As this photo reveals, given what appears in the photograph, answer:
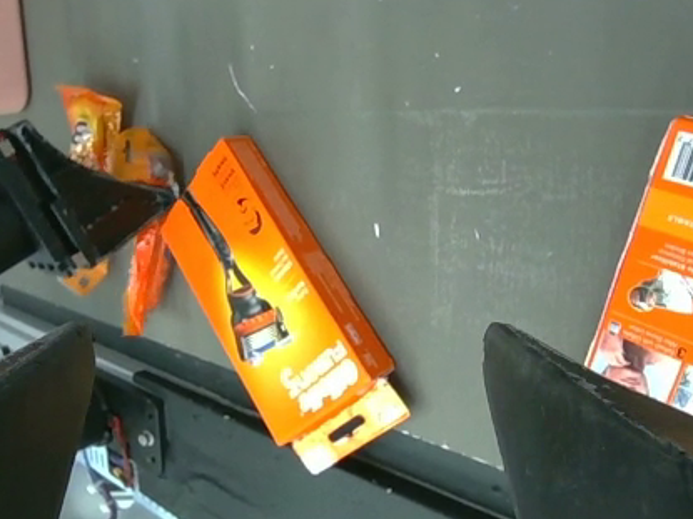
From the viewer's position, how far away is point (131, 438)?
574 mm

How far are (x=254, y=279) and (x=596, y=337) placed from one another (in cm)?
21.0

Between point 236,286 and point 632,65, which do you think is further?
point 236,286

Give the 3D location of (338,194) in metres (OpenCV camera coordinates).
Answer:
(-0.005, -0.038, 0.383)

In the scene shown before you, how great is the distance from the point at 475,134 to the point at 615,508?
0.819 feet

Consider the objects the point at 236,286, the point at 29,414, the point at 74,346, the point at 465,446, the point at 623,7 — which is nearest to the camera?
the point at 29,414

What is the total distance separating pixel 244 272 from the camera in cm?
41.5

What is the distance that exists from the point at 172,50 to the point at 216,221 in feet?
0.435

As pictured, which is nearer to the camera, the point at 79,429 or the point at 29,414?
the point at 29,414

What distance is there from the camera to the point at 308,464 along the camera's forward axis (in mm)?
421

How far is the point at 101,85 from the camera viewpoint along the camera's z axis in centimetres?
52.1

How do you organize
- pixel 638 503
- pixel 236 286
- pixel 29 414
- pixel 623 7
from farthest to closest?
pixel 236 286
pixel 623 7
pixel 29 414
pixel 638 503

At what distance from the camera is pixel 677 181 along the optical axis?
0.246 m

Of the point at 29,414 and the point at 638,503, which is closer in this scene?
the point at 638,503

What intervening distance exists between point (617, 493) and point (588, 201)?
0.723 ft

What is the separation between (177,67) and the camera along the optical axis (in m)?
0.455

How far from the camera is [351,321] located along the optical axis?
37.6 cm

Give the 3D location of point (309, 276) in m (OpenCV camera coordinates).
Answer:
(-0.022, 0.010, 0.379)

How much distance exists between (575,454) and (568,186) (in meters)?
0.213

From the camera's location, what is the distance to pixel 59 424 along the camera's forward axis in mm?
123

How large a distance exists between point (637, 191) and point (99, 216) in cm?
31.7

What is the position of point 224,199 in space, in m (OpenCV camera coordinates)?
(-0.078, -0.038, 0.412)

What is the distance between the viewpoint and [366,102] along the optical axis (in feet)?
1.174
